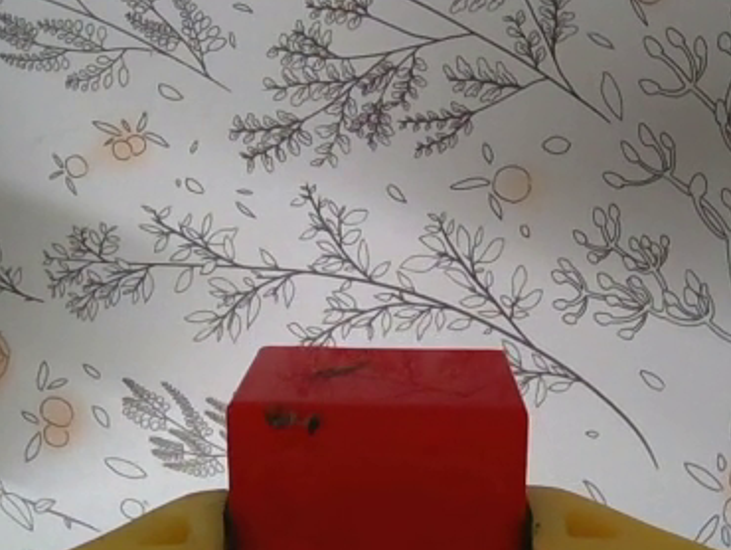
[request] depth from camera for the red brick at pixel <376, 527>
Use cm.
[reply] 8.2 cm
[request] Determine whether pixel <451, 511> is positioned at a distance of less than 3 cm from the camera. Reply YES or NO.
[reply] NO
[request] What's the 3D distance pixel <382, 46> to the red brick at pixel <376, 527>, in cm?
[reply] 12.9 cm
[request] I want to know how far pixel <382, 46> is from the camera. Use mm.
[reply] 183 mm
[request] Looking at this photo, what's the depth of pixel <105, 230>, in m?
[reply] 0.195 m
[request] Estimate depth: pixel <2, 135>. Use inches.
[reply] 7.6 in
